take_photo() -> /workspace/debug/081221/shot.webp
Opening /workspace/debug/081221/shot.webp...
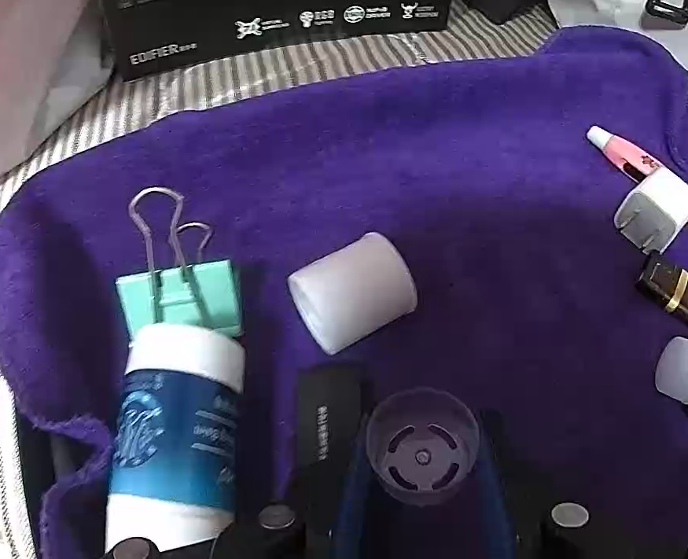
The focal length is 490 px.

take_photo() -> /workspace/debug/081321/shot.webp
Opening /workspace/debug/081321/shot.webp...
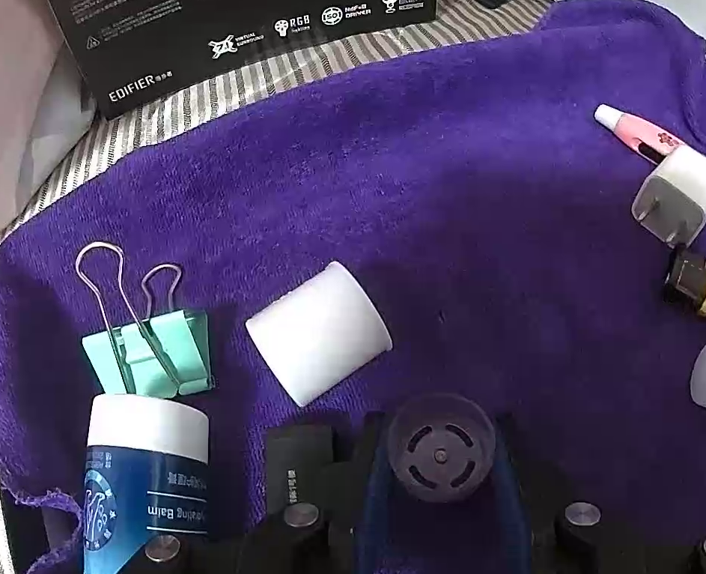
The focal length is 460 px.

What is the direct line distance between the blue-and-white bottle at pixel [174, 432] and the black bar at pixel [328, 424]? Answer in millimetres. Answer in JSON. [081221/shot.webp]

{"value_mm": 46}

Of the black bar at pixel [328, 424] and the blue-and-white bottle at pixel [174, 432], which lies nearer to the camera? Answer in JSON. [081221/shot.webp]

{"value": "blue-and-white bottle"}

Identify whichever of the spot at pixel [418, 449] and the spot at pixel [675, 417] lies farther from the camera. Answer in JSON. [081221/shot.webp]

{"value": "spot at pixel [675, 417]"}

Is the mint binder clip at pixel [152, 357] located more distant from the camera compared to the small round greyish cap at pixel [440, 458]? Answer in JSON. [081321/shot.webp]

{"value": true}

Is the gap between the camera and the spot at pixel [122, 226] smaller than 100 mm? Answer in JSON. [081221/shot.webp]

{"value": false}

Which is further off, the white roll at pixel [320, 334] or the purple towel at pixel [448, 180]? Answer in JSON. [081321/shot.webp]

{"value": "purple towel"}

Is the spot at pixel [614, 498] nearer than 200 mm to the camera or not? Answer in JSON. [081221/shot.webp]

{"value": true}

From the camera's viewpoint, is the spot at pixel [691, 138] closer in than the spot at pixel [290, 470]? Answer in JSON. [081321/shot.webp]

{"value": false}

